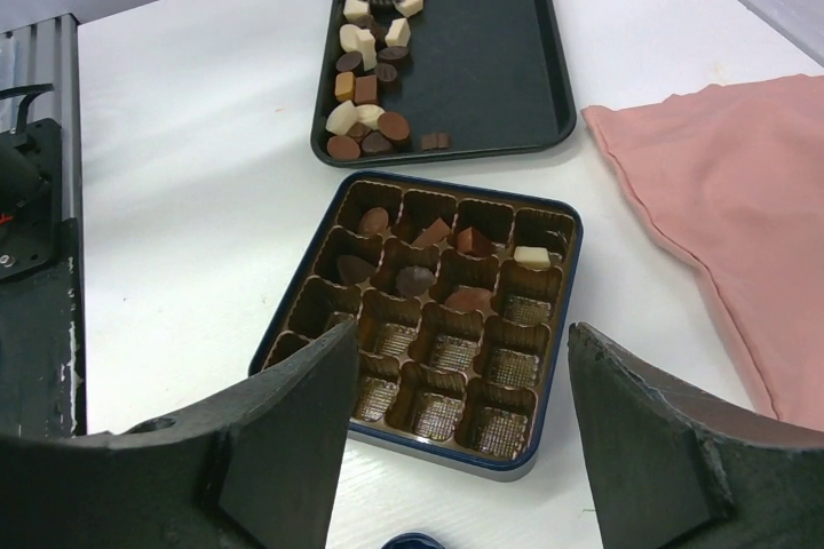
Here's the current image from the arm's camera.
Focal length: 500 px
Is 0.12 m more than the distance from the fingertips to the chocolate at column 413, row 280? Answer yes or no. No
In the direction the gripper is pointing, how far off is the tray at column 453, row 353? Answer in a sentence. The axial distance from the jaws to the tray at column 453, row 353 is 97 mm.
